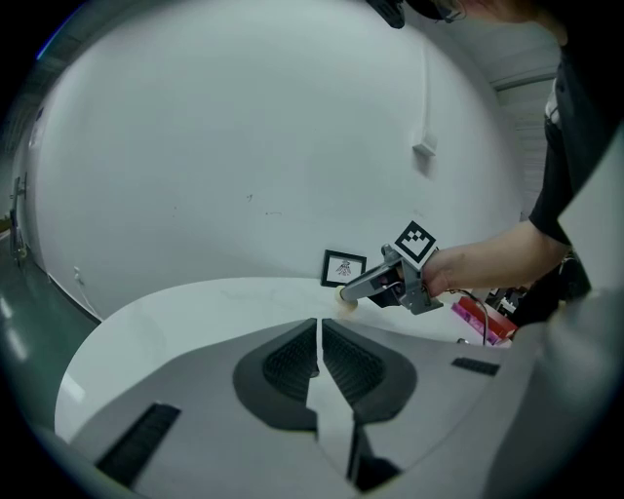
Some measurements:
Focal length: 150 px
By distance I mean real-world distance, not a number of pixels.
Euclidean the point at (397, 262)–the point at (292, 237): 30.5 cm
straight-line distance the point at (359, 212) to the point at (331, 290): 26.3 cm
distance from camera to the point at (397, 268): 22.6 cm
